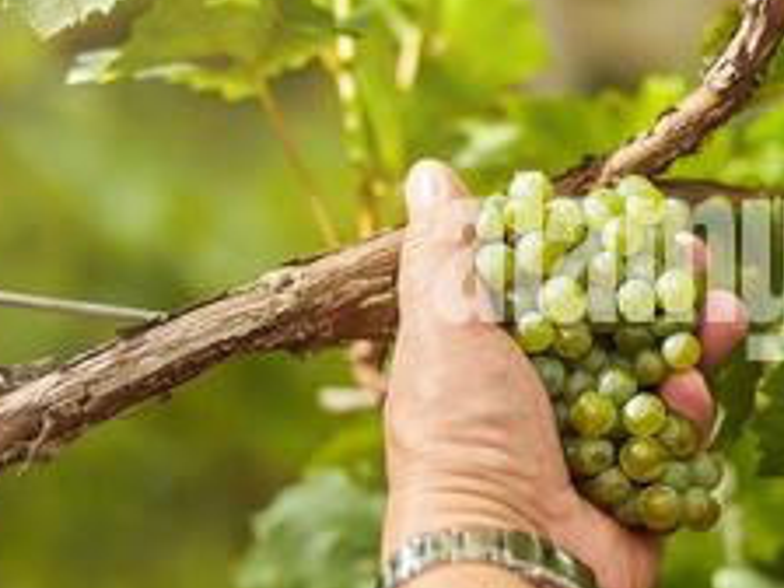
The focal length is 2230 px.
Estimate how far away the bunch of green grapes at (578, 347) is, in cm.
84.2
